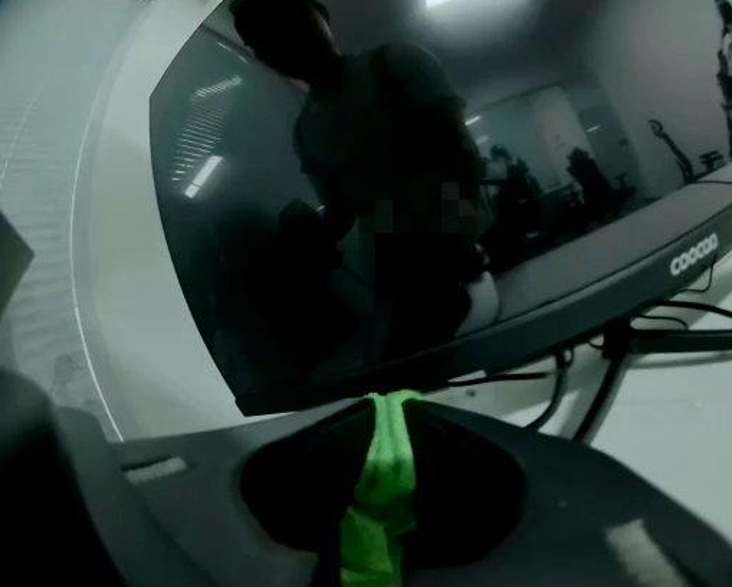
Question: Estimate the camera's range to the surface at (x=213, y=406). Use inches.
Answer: 12.0 in

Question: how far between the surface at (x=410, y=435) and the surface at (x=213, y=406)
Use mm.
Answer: 365 mm

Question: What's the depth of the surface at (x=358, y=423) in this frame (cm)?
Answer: 9.3 cm

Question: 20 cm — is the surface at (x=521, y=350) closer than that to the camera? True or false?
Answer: true

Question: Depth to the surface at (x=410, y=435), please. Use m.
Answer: 0.097 m

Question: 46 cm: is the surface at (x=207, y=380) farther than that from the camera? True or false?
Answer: false

